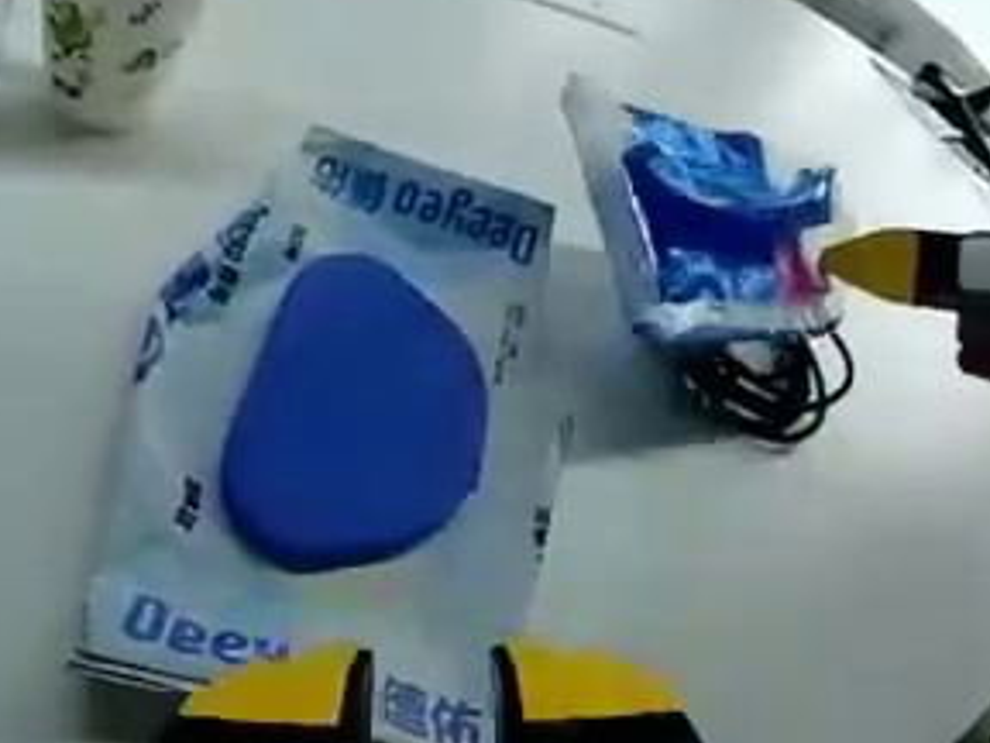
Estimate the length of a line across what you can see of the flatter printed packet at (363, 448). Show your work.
Physical span ≈ 12.7 cm
Opposite edges: (135, 395), (554, 493)
Apparent span = √((554 − 135)² + (493 − 395)²) = 430 px
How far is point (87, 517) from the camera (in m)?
0.166
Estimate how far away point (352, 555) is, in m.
0.183
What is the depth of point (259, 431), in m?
0.195
